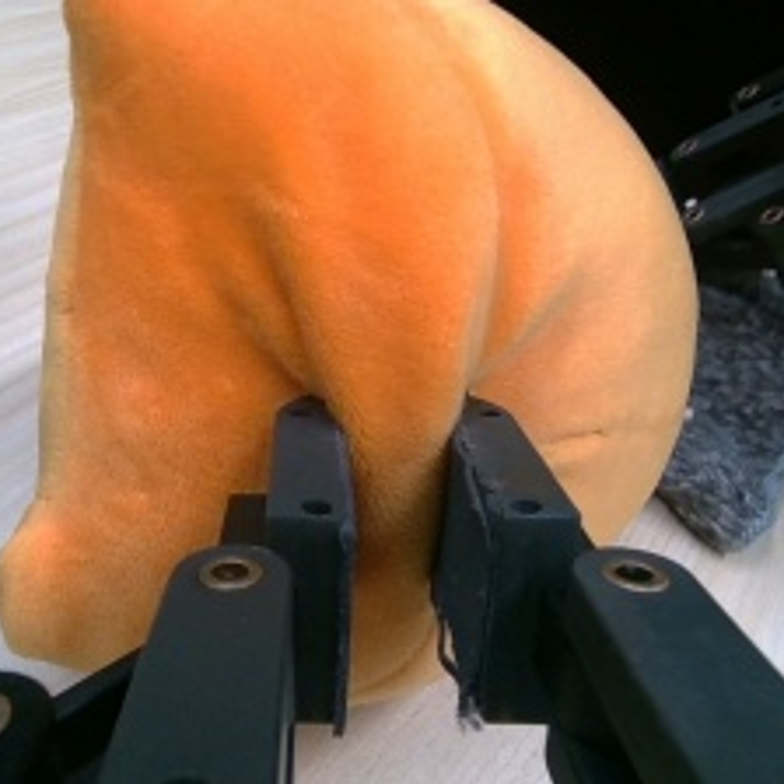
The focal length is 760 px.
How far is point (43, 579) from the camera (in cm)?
10.6
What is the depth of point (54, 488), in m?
0.107
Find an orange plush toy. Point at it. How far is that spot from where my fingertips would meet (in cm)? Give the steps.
Where the fingertips would meet: at (387, 470), depth ≈ 11.4 cm
Orange plush toy: at (369, 232), depth ≈ 8.8 cm
Forward = object depth - fingertip depth = 8.8 - 11.4 = -2.6 cm
Right of the fingertips ≈ -0.4 cm
Down from the fingertips ≈ -2.9 cm
Distance = √(forward² + right² + down²) = √((-2.6)² + (-0.4)² + (-2.9)²) = 3.9 cm
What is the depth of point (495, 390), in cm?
10.4
